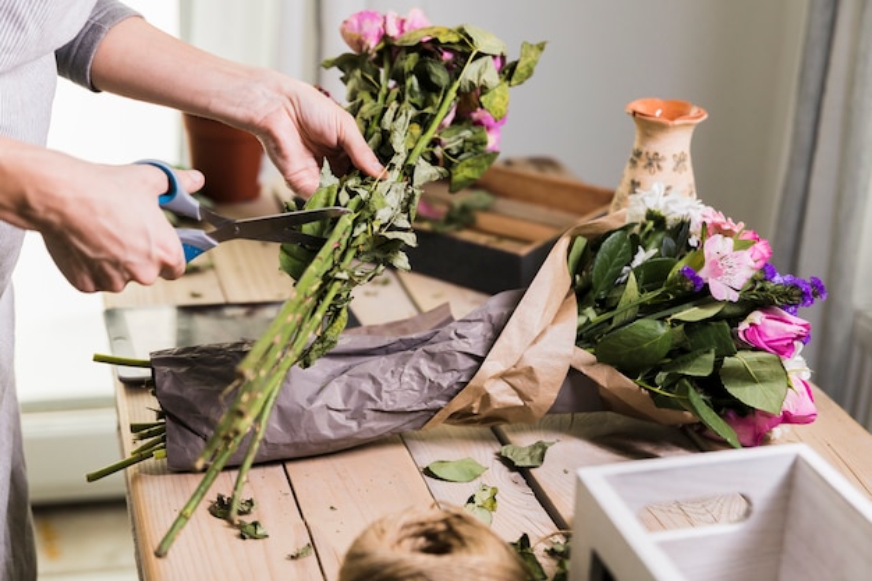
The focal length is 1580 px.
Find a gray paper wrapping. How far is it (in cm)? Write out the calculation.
Position in the image: (335, 386)
Edges: (167, 420), (594, 403)
Size in pixels = √((594 − 167)² + (420 − 403)²) = 427 px
Physical size ≈ 38.9 cm
Distance from the camera = focal length × physical size / size in pixels = 1580 × 38.9 / 427 = 143.9 cm
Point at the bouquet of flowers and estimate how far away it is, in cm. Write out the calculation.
Position in the image: (414, 144)
Edges: (163, 553), (472, 27)
Size in pixels = √((472 − 163)² + (553 − 27)²) = 610 px
Physical size ≈ 60.7 cm
Distance from the camera = focal length × physical size / size in pixels = 1580 × 60.7 / 610 = 157.2 cm
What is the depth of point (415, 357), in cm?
145.9
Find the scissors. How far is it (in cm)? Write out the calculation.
Position in the image: (234, 226)
Edges: (159, 204), (323, 240)
Size in pixels = √((323 − 159)² + (240 − 204)²) = 168 px
Physical size ≈ 14.7 cm
Distance from the camera = focal length × physical size / size in pixels = 1580 × 14.7 / 168 = 138.2 cm
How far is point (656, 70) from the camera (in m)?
2.522
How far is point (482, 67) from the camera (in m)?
1.603
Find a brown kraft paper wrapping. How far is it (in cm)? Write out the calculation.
Position in the image: (546, 355)
Edges: (491, 422), (624, 211)
Size in pixels = √((624 − 491)² + (422 − 211)²) = 249 px
Physical size ≈ 23.0 cm
Distance from the camera = focal length × physical size / size in pixels = 1580 × 23.0 / 249 = 145.9 cm
